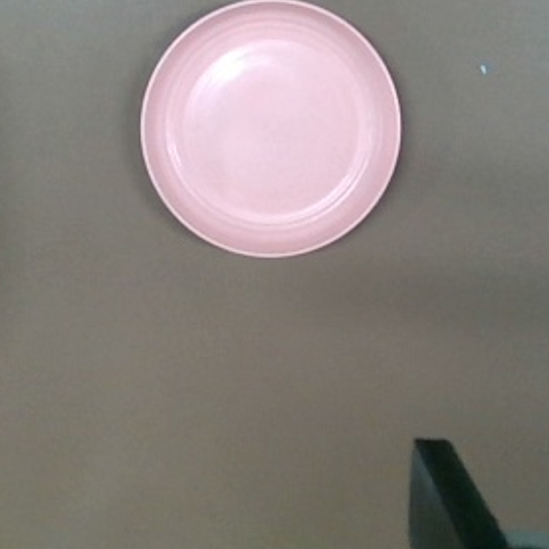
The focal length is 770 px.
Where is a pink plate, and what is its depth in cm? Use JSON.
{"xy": [270, 127], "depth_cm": 60.9}
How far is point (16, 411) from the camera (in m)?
0.662
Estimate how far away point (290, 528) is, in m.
0.671
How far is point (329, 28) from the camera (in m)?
0.588
